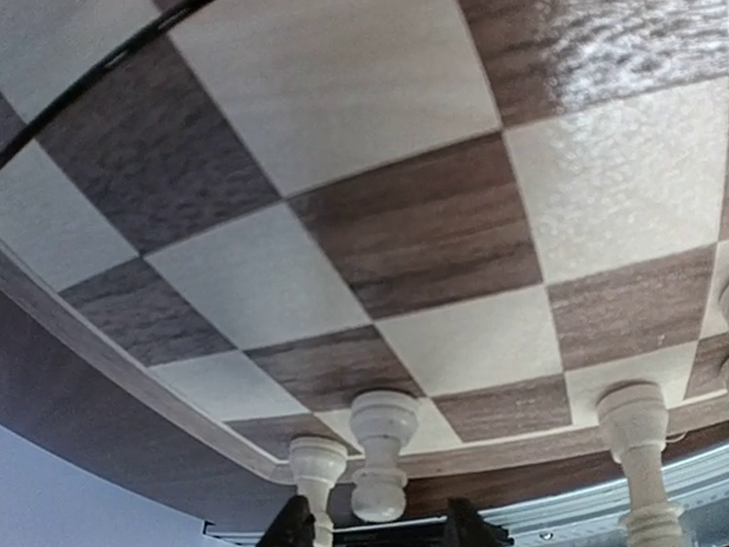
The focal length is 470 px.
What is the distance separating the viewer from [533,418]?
10.7 centimetres

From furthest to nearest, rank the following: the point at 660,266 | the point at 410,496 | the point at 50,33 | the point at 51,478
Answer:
the point at 51,478 > the point at 410,496 > the point at 660,266 > the point at 50,33

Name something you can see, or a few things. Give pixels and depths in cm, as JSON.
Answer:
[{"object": "cream pawn", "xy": [383, 446], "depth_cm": 9.6}, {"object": "corner square", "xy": [271, 434], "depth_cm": 12.6}]

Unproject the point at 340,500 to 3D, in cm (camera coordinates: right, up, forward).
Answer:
(-1.5, -14.0, 26.5)

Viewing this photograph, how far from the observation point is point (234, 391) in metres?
0.108

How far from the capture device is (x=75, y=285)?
0.084m

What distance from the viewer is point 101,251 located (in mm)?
75

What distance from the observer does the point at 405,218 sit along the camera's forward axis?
64mm

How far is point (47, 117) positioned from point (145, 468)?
0.927 feet

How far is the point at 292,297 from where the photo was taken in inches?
3.12

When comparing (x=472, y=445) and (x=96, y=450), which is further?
(x=96, y=450)

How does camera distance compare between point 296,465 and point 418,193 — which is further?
point 296,465

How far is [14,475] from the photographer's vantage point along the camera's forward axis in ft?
0.927

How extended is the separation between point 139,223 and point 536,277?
64 millimetres

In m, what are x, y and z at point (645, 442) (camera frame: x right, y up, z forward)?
(0.062, -0.037, 0.085)

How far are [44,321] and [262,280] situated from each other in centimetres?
6.5

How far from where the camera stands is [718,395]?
0.316ft

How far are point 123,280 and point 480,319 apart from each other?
0.066 metres
